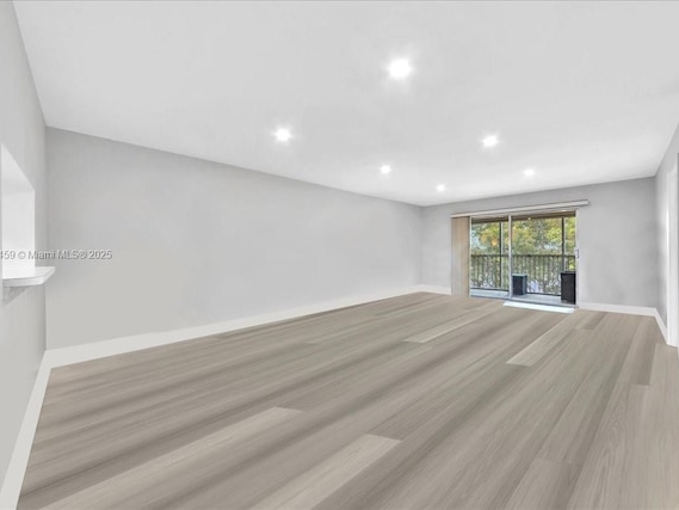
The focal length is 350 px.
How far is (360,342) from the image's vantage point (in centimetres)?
395

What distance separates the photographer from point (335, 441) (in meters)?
1.90

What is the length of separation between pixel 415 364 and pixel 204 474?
1978 mm

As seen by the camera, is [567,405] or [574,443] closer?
[574,443]

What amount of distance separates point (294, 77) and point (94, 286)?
9.62ft

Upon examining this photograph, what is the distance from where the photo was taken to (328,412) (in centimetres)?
224

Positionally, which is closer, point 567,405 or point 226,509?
point 226,509

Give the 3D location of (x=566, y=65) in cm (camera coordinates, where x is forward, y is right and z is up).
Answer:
(221, 142, 119)

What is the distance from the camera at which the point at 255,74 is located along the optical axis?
7.84ft

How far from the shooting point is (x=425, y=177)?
551 centimetres

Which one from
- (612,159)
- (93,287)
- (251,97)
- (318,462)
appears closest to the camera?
(318,462)

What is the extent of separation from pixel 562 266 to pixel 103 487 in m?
9.44

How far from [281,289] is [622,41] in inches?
180

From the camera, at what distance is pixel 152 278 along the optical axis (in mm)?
4010

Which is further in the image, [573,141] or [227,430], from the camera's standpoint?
[573,141]

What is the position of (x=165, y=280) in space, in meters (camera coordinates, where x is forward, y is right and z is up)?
(4.11, -2.02, -0.29)

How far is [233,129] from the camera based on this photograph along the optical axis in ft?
11.3

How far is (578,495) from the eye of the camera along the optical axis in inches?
57.2

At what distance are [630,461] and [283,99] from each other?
3062mm

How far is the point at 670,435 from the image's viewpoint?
1.91 m

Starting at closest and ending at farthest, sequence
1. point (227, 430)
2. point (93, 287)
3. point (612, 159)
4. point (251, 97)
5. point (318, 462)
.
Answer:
point (318, 462)
point (227, 430)
point (251, 97)
point (93, 287)
point (612, 159)

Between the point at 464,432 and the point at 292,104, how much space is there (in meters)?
2.62

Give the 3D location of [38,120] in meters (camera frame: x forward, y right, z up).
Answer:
(2.87, -2.43, 1.09)
